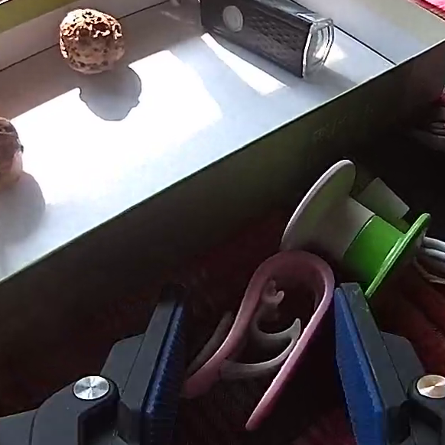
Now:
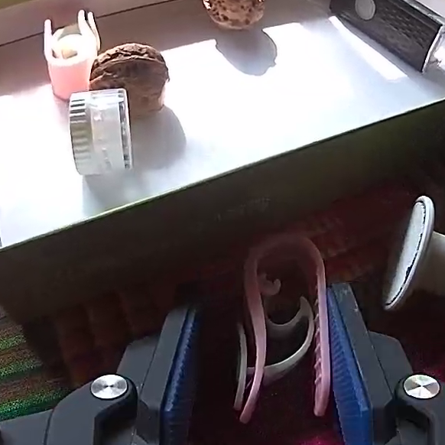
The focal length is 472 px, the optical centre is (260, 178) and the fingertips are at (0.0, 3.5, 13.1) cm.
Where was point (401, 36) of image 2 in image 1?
[273, 43]
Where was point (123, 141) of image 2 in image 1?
out of view
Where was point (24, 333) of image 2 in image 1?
out of view
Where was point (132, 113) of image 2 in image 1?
out of view
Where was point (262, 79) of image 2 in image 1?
[124, 123]
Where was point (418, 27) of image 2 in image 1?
[288, 31]
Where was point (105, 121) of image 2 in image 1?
out of view
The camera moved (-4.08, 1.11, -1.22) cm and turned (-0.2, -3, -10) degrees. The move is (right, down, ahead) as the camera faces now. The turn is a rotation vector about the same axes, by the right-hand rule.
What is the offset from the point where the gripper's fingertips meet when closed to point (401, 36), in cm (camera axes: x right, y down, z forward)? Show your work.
In image 1: (273, 43)
Lens distortion: too large to triangulate
Estimated depth ≈ 21.2 cm
Right of the camera ≈ 6.8 cm
Down from the camera ≈ -6.8 cm
From the fingertips = (right, down, depth) − fingertips = (6.8, -6.8, 21.2) − (0.0, 3.5, 13.1) = (6.8, -10.3, 8.1) cm
Between the fingers? no
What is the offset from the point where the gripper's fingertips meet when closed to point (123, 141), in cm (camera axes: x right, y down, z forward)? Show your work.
In image 1: out of view, so can't triangulate
Estimated depth ≈ 14.4 cm
Right of the camera = (x − centre x) × depth / focal length = (123 − 260) × 14.4 / 472 = -4.2 cm
Down from the camera = (y − centre y) × depth / focal length = (141 − 178) × 14.4 / 472 = -1.1 cm
From the fingertips = (right, down, depth) − fingertips = (-4.2, -1.1, 14.4) − (0.0, 3.5, 13.1) = (-4.2, -4.6, 1.3) cm
Between the fingers? no
